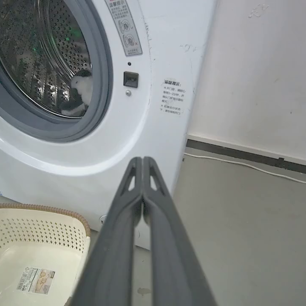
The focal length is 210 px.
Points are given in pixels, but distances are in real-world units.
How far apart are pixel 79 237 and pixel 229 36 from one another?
76.6 centimetres

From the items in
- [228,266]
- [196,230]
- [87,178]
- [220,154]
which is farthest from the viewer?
[220,154]

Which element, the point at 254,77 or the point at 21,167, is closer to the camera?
the point at 21,167

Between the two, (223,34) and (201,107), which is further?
(201,107)

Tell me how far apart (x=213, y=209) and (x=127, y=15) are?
64.9cm

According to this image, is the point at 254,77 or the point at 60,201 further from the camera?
the point at 254,77

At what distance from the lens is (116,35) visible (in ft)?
1.003

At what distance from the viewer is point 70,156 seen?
1.537 ft

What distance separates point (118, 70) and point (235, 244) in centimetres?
61.0

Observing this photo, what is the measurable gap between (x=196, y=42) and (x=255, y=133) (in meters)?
0.694

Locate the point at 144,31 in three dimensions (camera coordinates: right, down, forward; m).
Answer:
(-0.011, -0.159, 0.283)

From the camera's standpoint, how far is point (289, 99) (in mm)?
771

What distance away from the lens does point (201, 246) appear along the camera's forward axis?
63.4 cm

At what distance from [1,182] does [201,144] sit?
0.778m

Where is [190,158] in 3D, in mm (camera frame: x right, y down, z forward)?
(172, 24, 958)

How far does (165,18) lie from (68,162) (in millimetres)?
352

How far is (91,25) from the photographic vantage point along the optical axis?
0.999ft

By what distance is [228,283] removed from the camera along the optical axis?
560mm

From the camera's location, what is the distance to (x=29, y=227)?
0.533 meters

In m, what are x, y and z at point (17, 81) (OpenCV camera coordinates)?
(-0.345, -0.185, 0.523)

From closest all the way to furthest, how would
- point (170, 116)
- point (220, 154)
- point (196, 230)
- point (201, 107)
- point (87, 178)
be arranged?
point (170, 116)
point (87, 178)
point (196, 230)
point (201, 107)
point (220, 154)

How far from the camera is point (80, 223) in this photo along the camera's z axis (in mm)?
500

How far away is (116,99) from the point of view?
36.0 centimetres
